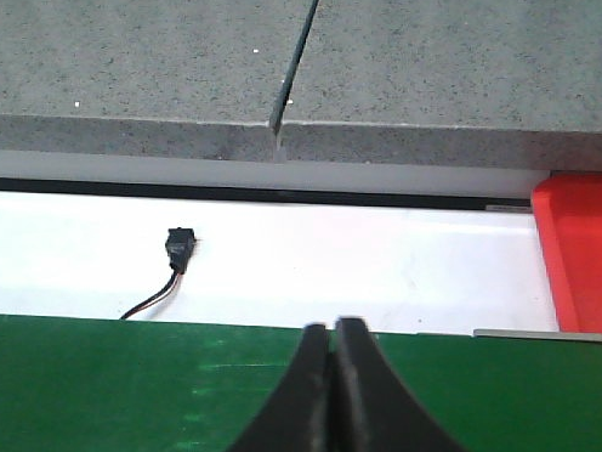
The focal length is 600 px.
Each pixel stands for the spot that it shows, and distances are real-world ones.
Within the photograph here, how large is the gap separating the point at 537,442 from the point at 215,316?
0.247m

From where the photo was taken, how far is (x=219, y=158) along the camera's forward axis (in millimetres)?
502

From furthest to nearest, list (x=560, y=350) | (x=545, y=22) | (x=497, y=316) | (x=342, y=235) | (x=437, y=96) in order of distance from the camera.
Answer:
(x=545, y=22)
(x=342, y=235)
(x=437, y=96)
(x=497, y=316)
(x=560, y=350)

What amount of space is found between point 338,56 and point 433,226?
0.174 meters

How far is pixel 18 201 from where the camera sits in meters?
0.575

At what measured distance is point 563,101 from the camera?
458 millimetres

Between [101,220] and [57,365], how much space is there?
0.693 ft

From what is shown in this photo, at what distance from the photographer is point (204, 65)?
21.08 inches

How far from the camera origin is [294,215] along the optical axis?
0.530 meters

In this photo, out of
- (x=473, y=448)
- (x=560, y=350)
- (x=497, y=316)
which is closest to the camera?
(x=473, y=448)

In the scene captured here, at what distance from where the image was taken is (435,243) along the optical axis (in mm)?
492

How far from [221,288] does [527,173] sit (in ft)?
0.867

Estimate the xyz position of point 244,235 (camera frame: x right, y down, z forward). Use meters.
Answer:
(-0.049, 0.008, 0.519)

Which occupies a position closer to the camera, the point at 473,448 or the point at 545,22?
the point at 473,448

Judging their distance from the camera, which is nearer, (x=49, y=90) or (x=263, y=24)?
(x=49, y=90)

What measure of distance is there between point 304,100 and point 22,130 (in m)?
0.237

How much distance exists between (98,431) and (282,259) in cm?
20.7

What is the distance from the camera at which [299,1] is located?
612 millimetres

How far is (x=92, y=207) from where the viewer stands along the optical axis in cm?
56.1

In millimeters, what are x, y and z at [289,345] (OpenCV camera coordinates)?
(-7, 70, 352)

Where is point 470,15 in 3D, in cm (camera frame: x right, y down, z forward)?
(16.4, -20.4, 56.8)

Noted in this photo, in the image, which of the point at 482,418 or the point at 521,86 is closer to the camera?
the point at 482,418

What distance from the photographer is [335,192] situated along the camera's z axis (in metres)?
0.537
